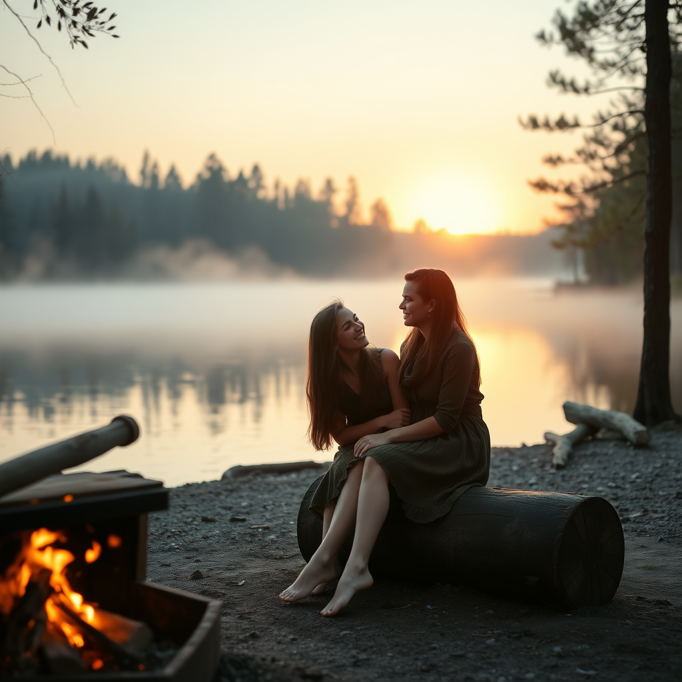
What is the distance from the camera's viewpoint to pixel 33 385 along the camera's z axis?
1906 centimetres

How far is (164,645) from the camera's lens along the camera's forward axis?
3184 millimetres

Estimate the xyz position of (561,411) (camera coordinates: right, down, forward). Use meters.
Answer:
(3.94, 1.27, 14.45)

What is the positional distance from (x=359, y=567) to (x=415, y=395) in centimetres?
110

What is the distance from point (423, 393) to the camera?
15.6ft

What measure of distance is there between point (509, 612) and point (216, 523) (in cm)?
312

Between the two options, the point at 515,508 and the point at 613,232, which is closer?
the point at 515,508

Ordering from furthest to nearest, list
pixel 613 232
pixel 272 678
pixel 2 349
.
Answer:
pixel 2 349 → pixel 613 232 → pixel 272 678

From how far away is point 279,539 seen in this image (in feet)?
20.2

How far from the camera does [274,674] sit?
3326 mm

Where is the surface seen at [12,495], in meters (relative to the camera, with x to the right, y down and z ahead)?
(-1.20, 0.57, 2.97)

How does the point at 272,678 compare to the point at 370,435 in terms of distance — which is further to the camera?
the point at 370,435

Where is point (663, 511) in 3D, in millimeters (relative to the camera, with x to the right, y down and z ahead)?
(2629, 1389, 6613)

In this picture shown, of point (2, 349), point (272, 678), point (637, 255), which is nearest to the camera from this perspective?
point (272, 678)

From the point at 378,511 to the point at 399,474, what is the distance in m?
0.23

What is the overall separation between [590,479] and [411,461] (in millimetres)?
4110

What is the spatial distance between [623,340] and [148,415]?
20.6 meters

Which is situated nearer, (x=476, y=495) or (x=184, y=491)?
(x=476, y=495)

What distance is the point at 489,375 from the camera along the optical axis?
65.7 feet

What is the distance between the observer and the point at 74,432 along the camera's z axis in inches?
495

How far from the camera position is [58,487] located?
10.3 ft

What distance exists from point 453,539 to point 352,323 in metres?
1.34

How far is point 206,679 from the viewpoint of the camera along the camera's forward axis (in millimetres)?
3014
